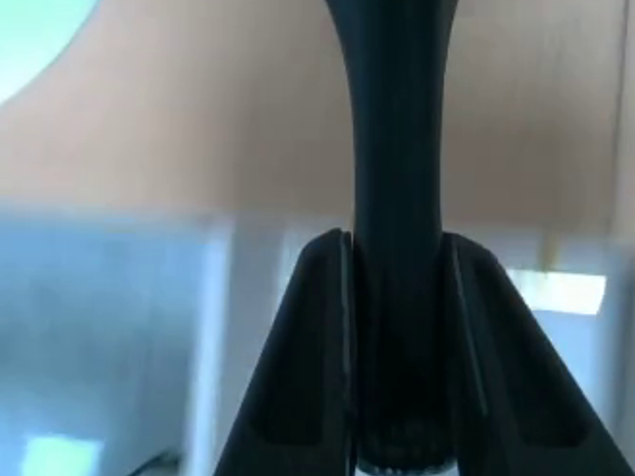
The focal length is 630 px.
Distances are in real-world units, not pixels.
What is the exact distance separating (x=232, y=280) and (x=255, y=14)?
292mm

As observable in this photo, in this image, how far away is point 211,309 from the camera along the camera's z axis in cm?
46.3

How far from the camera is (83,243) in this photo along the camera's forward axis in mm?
1068

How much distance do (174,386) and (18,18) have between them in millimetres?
915

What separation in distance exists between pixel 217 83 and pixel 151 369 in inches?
35.89

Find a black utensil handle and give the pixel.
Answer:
(390,81)

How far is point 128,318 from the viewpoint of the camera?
105.0 cm

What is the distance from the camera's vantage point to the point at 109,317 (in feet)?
3.467

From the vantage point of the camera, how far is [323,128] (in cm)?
19.5

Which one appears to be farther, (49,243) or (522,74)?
(49,243)

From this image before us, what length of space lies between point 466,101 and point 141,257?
0.922m

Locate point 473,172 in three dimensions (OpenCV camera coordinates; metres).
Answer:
(0.046, -0.019, 0.186)

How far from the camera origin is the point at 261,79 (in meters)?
0.201

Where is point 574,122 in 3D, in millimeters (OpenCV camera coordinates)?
(74, -33, 180)

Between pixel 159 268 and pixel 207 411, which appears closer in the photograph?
pixel 207 411

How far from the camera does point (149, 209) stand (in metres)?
0.204

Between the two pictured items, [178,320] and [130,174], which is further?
[178,320]

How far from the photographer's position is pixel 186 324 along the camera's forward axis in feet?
3.380
